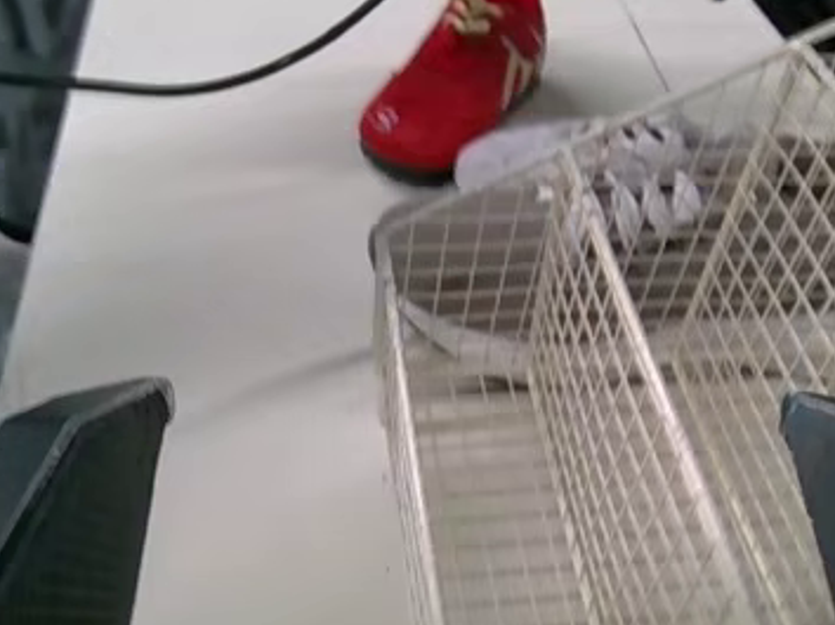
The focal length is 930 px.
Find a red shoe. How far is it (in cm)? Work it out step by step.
Pixel: (475, 69)
Edges: (418, 51), (517, 106)
Size in the image = sqrt((517 - 418)^2 + (106 - 51)^2) = 113 px
Real size: about 6.6 cm
Depth = focal length * real size / size in the image = 930 * 6.6 / 113 = 54.3 cm
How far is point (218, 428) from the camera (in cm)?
39.7
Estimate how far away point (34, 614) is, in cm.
6.7
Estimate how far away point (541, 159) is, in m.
0.316
